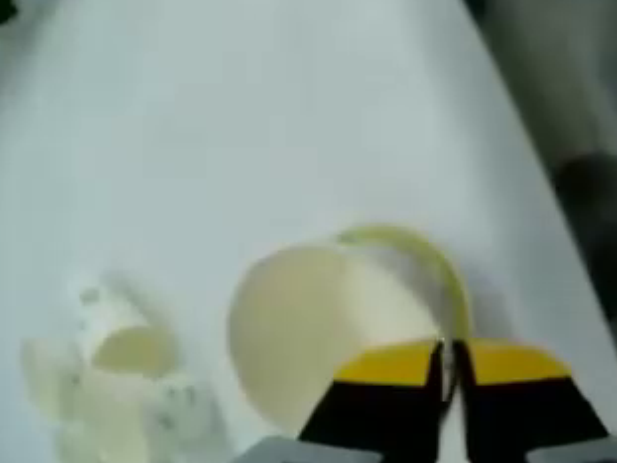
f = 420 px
distance camera to the table at (258,88): 296 millimetres
depth of point (278,32): 295 millimetres
point (221,263) distance from viewpoint: 294 millimetres
point (137,390) camera range: 244 millimetres
point (421,26)-point (179,251) closer to camera: point (421,26)
point (332,217) distance to camera: 259 millimetres
point (423,2) distance from viewpoint: 246 millimetres
